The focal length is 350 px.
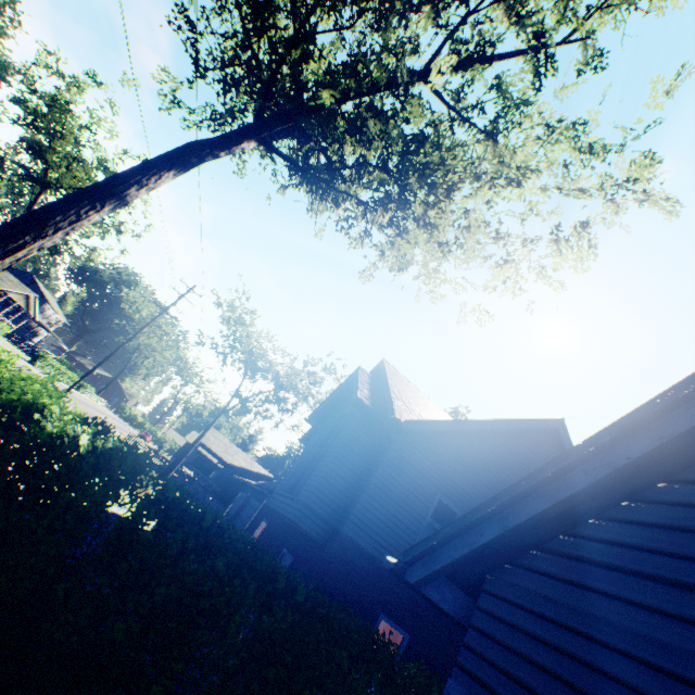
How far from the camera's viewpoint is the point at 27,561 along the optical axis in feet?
14.0

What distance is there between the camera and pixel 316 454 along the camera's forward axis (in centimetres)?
1405

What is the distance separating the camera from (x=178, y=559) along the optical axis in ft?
16.3

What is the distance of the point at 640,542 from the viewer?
8.89ft

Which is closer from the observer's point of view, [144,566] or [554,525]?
[554,525]

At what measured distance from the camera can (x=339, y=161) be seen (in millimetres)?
12648

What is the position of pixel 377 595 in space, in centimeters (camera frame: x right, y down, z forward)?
(79, 654, 916)

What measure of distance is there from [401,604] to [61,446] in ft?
29.2

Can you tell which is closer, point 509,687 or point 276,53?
point 509,687

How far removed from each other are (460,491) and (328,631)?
22.0ft

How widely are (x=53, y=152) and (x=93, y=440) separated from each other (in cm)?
3591

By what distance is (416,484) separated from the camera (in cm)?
1050

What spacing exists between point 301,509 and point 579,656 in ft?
26.0

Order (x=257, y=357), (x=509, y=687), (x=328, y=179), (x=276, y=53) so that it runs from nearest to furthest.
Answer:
(x=509, y=687) < (x=276, y=53) < (x=328, y=179) < (x=257, y=357)

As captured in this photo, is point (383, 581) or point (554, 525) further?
point (383, 581)

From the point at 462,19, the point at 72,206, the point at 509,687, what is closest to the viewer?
the point at 509,687

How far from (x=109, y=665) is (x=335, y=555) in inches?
207

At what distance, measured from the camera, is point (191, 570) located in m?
4.94

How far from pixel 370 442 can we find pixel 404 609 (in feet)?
14.5

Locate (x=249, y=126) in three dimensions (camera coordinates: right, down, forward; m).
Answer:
(-2.11, -4.74, 7.46)

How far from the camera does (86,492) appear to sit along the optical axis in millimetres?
4801

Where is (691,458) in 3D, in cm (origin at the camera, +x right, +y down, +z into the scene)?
(275, 89, 278)

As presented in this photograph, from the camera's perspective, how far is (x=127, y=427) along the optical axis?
223 ft
